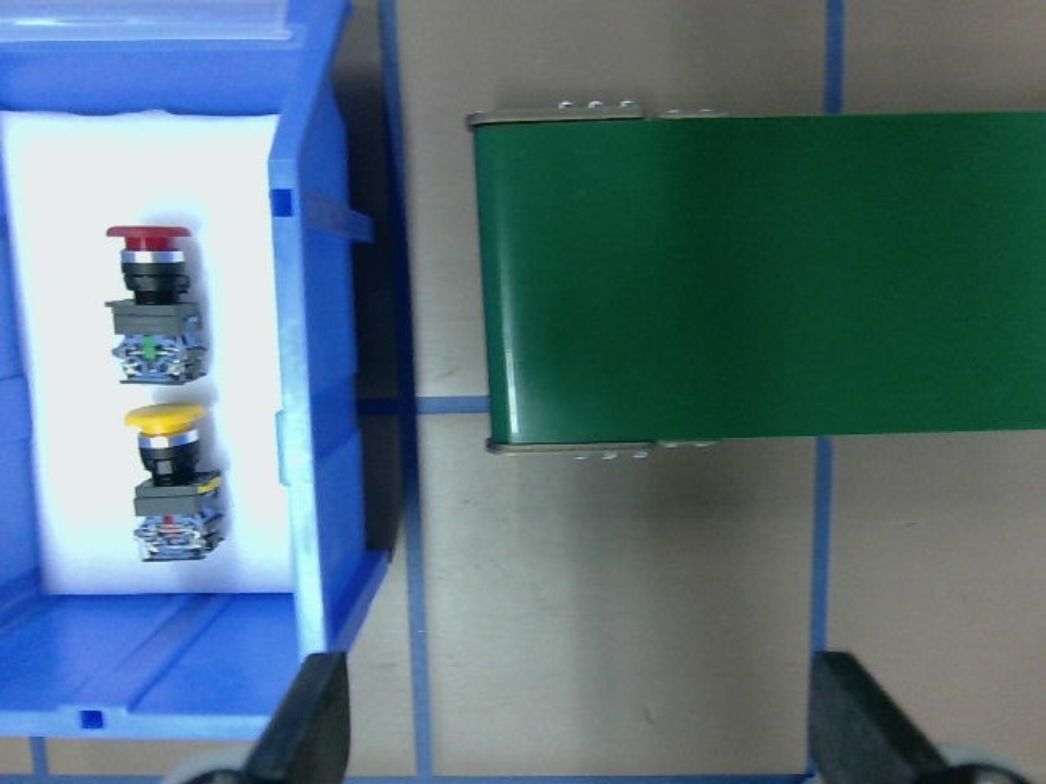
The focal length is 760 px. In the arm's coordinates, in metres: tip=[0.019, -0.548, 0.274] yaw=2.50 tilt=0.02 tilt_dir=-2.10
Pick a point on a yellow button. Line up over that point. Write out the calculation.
Yellow button: pixel (165, 417)
Spot straight below the gripper: (554, 450)
Offset right in the image ~ -0.199 m
Offset up in the image ~ 0.030 m
Image right, in the arm's axes = (cos(yaw), sin(yaw)) = (cos(2.50), sin(2.50)) = (-0.801, 0.598)
Image up, in the arm's axes = (-sin(yaw), cos(yaw)) = (-0.598, -0.801)
Move = offset right * image right + offset up * image up = -0.199 * (-0.801, 0.598) + 0.030 * (-0.598, -0.801) = (0.141, -0.143) m
Goal = tip + move = (0.019, -0.548) + (0.141, -0.143) = (0.160, -0.691) m
Distance to move = sqrt(0.141**2 + (-0.143)**2) = 0.201 m
Already lined up (within 0.02 m)? 0.201 >= 0.02, so no
